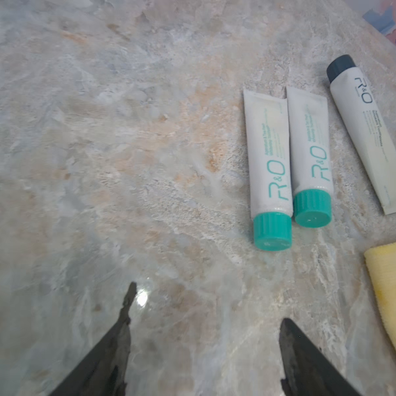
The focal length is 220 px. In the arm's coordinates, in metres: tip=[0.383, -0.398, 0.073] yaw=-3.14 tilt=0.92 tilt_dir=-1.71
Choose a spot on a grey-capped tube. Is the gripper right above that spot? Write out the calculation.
Grey-capped tube: pixel (370, 137)
Where the gripper would land: (191, 318)
Gap right in the image: about 0.180 m
Gap up in the image: about 0.156 m
Image right, in the arm's axes = (cos(yaw), sin(yaw)) = (cos(-3.14), sin(-3.14)) = (-1.000, -0.002)
Image up, in the arm's axes = (-sin(yaw), cos(yaw)) = (0.002, -1.000)
Move = gap right * image right + gap up * image up = 0.180 * (-1.000, -0.002) + 0.156 * (0.002, -1.000) = (-0.180, -0.156) m
Goal = tip + move = (0.383, -0.398) + (-0.180, -0.156) = (0.203, -0.554) m
Distance to move = sqrt((-0.180)^2 + (-0.156)^2) = 0.238 m
Lined up (within 0.02 m)? 0.238 >= 0.02, so no
